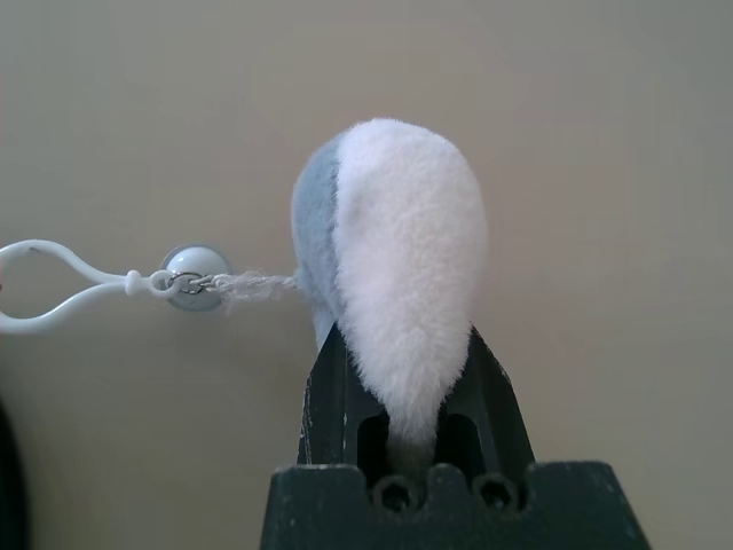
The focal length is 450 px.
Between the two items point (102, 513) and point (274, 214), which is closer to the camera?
point (102, 513)

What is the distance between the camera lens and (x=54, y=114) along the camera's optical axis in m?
0.152

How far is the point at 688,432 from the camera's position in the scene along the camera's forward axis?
20.4 centimetres

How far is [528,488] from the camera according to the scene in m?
0.061

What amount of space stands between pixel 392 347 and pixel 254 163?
11.5 cm

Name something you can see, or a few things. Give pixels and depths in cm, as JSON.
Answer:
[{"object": "fluffy pompom", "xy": [389, 258], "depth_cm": 9.0}]

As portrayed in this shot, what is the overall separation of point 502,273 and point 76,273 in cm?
16.1

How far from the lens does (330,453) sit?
7.4cm

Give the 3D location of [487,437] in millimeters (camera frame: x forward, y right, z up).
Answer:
(75, 21, -27)

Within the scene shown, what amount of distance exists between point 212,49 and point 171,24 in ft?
0.061

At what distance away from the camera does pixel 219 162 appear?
0.551 ft

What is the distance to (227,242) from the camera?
0.516 ft

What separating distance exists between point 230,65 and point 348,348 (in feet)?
0.490

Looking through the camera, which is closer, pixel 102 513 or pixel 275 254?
pixel 102 513

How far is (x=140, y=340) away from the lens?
13.5 cm

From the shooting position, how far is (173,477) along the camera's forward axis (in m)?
0.125

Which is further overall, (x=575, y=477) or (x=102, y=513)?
(x=102, y=513)

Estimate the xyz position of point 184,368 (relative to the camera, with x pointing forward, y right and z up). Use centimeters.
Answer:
(13.7, -5.3, -2.9)
